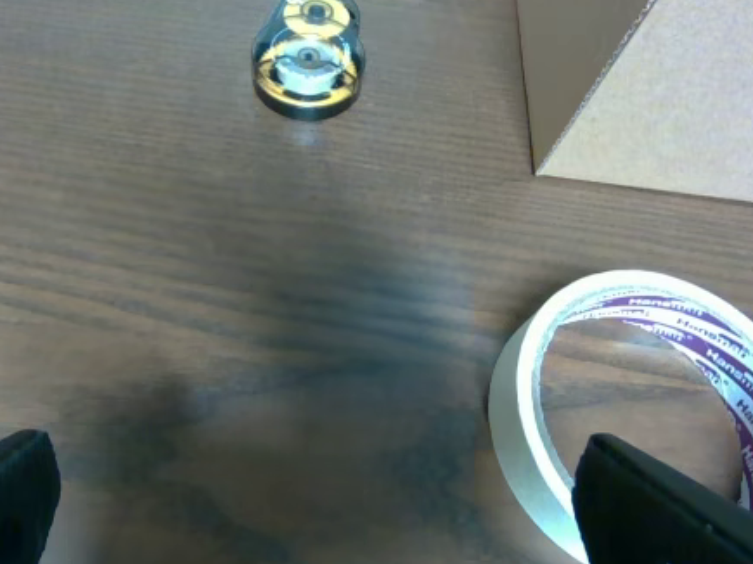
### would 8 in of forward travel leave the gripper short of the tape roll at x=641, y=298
No.

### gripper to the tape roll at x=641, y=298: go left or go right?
Right, that's it.

